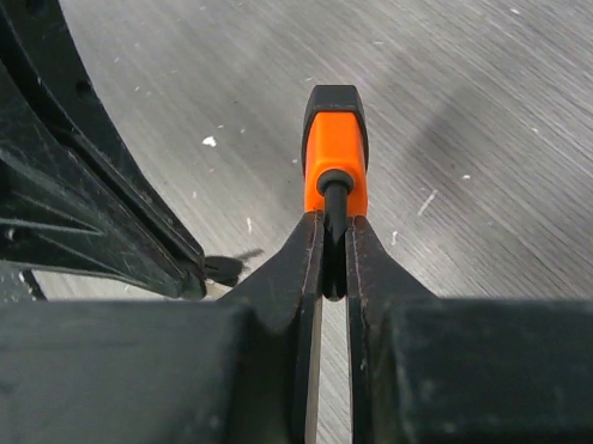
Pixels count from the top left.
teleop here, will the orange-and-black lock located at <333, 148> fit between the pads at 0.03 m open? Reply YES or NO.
YES.

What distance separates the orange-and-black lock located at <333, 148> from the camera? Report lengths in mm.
143 mm.

